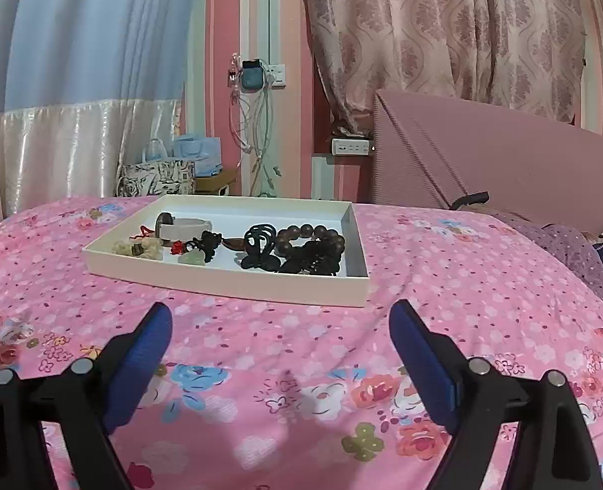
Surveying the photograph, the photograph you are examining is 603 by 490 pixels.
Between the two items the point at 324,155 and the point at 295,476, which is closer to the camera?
the point at 295,476

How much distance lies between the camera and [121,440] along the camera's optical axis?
0.140 metres

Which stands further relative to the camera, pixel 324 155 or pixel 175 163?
pixel 324 155

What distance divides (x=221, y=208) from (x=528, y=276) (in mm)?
495

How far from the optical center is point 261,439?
16.2 centimetres

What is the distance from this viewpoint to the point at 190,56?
1.045 m

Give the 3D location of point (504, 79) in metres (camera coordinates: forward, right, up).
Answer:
(0.962, 0.892, 0.675)

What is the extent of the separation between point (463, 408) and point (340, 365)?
0.175 metres

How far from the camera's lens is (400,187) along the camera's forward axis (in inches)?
42.34

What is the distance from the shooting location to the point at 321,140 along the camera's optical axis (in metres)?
1.166

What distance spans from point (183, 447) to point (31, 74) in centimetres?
74.4

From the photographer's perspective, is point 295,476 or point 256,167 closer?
point 295,476

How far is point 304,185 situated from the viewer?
4.079 ft

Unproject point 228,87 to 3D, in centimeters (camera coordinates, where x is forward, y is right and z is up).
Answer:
(109.7, -28.8, 63.2)

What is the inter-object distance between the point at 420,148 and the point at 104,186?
105.1 centimetres

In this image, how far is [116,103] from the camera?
63.8 centimetres

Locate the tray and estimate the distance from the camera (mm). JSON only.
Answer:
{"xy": [228, 284], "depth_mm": 299}

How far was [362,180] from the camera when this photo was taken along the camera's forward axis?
3.994 ft
